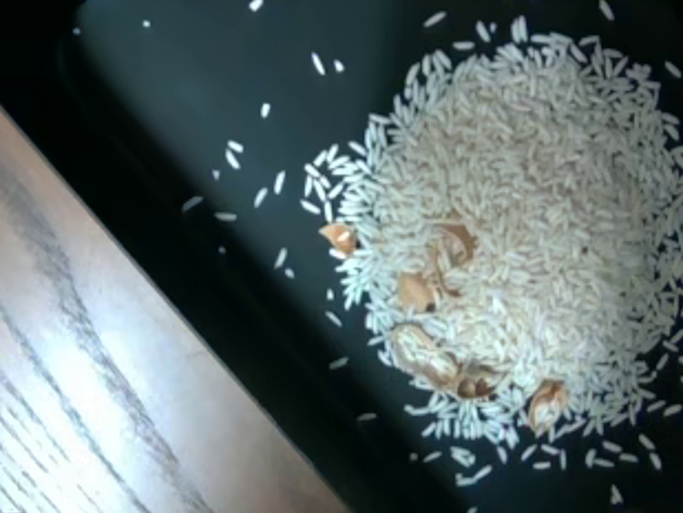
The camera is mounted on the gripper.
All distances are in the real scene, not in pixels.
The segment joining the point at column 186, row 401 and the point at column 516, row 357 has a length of 108 mm.
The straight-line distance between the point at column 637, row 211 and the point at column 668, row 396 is 63 mm.
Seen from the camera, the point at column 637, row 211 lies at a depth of 225 mm.
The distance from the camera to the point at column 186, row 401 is 234 mm.
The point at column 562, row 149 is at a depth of 221 mm.
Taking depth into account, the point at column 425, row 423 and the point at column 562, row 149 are 96 mm apart.
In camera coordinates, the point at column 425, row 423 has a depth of 234 mm.
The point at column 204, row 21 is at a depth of 215 mm.
